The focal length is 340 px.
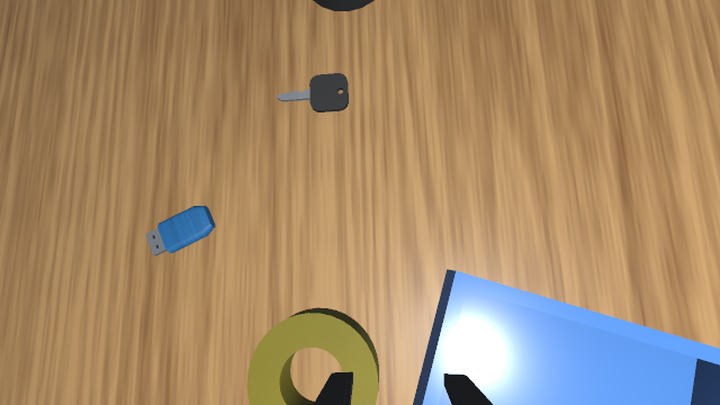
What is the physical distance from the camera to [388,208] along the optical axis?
0.20 m

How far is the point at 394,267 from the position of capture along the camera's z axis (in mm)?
191

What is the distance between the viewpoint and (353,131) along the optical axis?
206 millimetres

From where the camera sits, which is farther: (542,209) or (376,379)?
(542,209)

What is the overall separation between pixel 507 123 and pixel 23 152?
30.6 centimetres

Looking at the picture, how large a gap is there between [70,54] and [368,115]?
0.21 m

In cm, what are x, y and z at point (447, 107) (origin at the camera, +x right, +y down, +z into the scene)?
(5.2, -5.7, 20.4)

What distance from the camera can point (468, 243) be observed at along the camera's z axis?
18.9 cm

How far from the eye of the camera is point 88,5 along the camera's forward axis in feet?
0.78

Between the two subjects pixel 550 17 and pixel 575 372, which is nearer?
pixel 575 372

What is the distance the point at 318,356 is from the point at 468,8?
0.23 metres

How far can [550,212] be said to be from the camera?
7.43 inches

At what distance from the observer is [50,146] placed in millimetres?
220

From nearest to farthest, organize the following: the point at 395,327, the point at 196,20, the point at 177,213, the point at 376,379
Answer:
the point at 376,379
the point at 395,327
the point at 177,213
the point at 196,20

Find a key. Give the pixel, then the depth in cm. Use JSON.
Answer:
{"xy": [323, 93], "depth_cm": 20.8}

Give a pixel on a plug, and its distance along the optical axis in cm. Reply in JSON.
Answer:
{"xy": [181, 230], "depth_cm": 19.6}

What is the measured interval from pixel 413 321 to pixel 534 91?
15.0cm

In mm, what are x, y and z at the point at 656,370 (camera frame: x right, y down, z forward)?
(147, 83, 169)

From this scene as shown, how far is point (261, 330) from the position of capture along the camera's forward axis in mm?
190
